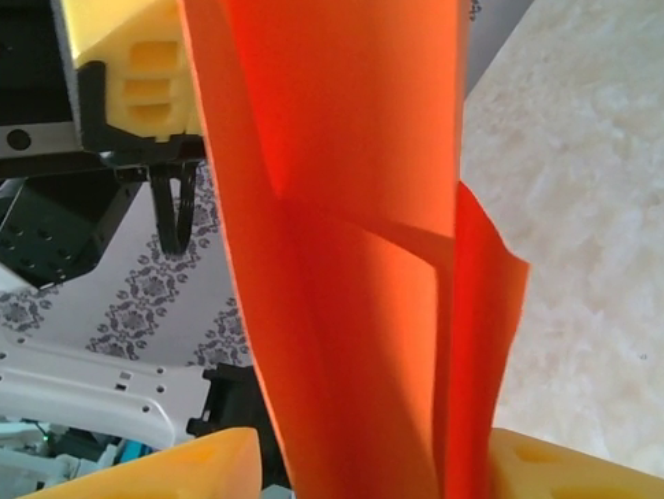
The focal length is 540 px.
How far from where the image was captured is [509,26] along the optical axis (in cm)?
67.2

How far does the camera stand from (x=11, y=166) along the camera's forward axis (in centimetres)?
15.3

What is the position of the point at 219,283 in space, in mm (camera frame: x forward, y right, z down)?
(753, -154, 46)

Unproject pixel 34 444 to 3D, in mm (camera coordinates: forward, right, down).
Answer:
(1201, -646, 425)

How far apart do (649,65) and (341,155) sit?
17.57 inches

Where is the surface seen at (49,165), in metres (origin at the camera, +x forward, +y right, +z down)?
(0.156, -0.080, -0.024)

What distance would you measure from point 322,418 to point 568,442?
29.0cm

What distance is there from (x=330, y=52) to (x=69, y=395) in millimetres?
434

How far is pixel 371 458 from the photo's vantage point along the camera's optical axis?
7.9cm

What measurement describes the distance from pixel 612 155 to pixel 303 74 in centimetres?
39.9

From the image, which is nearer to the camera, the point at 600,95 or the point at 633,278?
the point at 633,278

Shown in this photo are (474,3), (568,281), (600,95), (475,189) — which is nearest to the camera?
(568,281)

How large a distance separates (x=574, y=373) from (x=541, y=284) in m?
0.085

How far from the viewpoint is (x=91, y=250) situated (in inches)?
10.45

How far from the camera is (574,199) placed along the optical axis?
0.415 meters

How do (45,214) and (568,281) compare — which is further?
(568,281)

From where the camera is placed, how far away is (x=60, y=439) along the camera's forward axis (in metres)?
1.212

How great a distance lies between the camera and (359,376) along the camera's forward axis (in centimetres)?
7.7

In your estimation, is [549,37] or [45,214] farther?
[549,37]

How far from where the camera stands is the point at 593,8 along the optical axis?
0.524 m

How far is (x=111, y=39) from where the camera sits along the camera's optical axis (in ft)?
0.280

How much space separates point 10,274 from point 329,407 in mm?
270

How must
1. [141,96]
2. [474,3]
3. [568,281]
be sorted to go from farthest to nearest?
[474,3], [568,281], [141,96]
